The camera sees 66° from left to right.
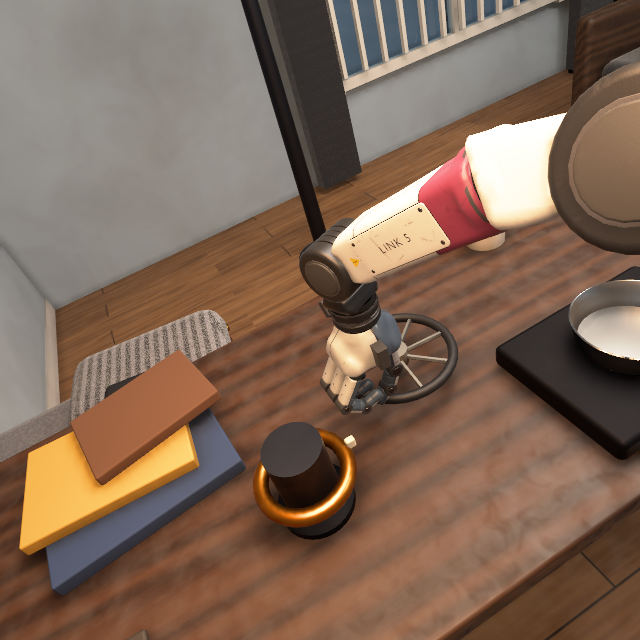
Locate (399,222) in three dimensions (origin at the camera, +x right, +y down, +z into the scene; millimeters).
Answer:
(66, -81, 408)

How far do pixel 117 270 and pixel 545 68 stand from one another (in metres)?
3.27

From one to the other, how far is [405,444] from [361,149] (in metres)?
2.80

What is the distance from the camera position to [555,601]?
1.16 metres

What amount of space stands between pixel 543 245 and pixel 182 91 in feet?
7.34

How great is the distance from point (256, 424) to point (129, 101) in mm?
2275

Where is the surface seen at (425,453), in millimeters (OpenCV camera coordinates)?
(151, 191, 700)

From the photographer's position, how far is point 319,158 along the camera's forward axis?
2.89 metres

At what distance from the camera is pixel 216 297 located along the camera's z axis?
2511 millimetres

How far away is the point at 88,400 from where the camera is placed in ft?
3.74

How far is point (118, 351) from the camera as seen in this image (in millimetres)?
1257

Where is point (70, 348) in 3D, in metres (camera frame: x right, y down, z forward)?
(-1.279, 0.146, 2.504)

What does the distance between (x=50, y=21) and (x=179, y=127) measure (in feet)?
2.31

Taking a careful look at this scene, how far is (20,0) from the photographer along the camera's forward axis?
6.948 ft

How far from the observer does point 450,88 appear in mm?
3261

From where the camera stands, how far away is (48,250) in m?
2.67

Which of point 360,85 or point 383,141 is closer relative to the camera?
point 360,85

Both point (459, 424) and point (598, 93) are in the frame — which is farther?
point (459, 424)

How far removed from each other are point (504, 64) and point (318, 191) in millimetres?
1594

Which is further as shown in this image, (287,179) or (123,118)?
(287,179)

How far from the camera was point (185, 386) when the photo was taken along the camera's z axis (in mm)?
826

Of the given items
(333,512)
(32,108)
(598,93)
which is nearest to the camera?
(598,93)

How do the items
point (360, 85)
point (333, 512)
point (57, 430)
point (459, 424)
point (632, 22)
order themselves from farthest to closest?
point (360, 85), point (632, 22), point (57, 430), point (459, 424), point (333, 512)
